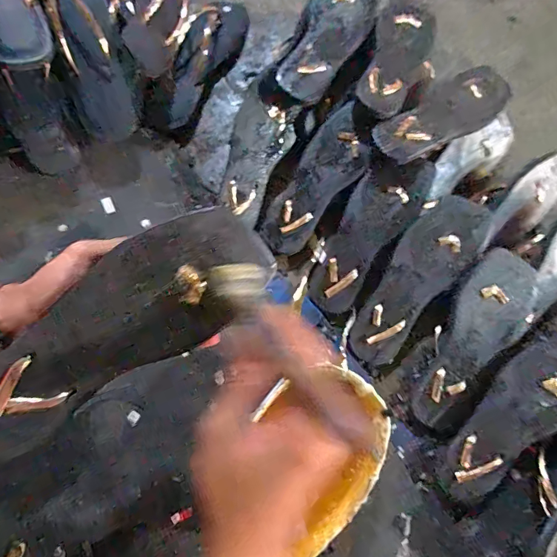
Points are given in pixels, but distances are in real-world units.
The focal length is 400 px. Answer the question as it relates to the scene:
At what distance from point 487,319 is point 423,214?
0.15 meters

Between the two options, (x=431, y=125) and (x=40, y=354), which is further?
(x=431, y=125)

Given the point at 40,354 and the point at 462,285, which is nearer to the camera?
the point at 40,354

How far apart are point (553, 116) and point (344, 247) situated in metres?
0.43

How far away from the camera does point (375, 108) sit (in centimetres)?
53.1

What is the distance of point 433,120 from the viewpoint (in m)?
0.54

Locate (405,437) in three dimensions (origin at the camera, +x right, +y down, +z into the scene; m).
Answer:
(0.159, 0.199, 0.492)

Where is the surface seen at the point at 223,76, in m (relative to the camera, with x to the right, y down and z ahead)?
(-0.088, -0.324, 0.642)

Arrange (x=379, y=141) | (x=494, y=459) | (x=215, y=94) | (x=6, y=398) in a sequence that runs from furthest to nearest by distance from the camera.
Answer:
1. (x=215, y=94)
2. (x=379, y=141)
3. (x=494, y=459)
4. (x=6, y=398)

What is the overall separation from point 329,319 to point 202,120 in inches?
14.26

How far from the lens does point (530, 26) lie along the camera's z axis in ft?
2.32

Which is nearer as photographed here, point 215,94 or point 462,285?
point 462,285

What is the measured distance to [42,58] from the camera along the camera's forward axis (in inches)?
17.70

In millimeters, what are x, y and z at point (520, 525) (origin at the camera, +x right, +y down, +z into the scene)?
(279, 286, 454)

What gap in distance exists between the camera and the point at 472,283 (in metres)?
0.50

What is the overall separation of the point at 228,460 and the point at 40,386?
0.14 m

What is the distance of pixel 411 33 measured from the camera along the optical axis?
575 millimetres

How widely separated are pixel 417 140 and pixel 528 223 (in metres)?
0.21

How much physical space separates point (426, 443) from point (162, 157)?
0.54 metres

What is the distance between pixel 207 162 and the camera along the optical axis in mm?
613

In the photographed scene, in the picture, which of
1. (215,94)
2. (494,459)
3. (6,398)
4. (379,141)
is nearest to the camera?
(6,398)

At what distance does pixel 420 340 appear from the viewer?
1.690ft

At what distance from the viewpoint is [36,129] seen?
20.96 inches
